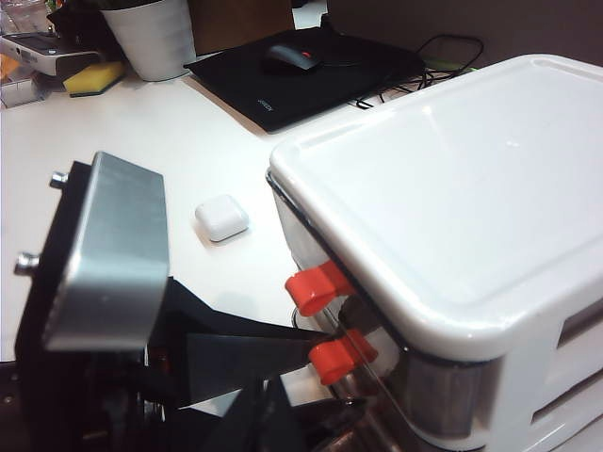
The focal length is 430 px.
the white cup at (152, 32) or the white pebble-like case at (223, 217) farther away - the white cup
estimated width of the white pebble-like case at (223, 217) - 0.042 metres
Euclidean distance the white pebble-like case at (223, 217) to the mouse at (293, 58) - 0.382 metres
